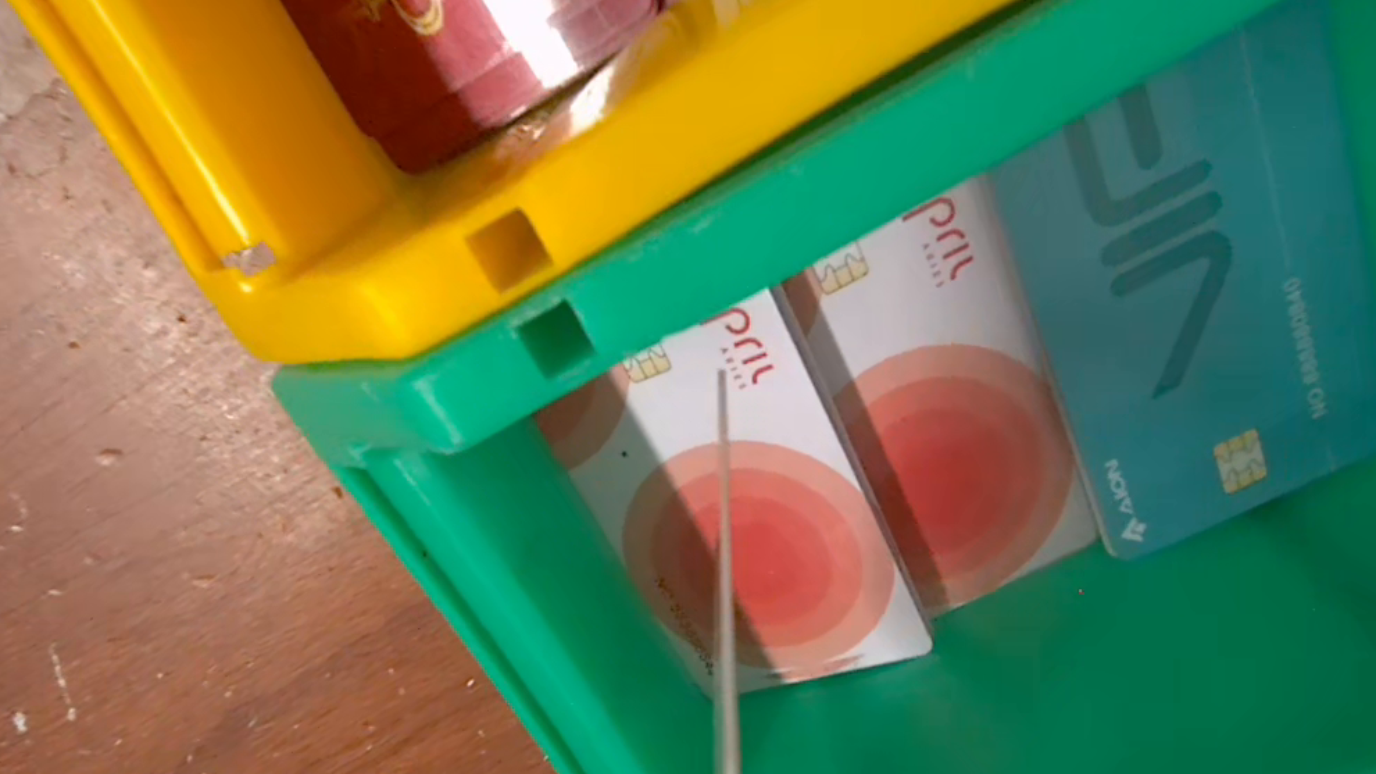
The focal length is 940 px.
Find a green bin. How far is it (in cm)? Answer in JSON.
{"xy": [1176, 716], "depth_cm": 15.4}
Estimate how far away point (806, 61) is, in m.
0.091
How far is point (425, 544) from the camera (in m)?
0.158
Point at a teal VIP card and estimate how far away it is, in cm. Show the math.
Pixel: (1176, 211)
Edge pixels: (1040, 332), (1361, 229)
Apparent size = √((1361 − 1040)² + (332 − 229)²) = 337 px
Physical size ≈ 5.4 cm
Distance = focal length × physical size / apparent size = 940 × 5.4 / 337 = 15.1 cm
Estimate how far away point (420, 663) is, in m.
0.213
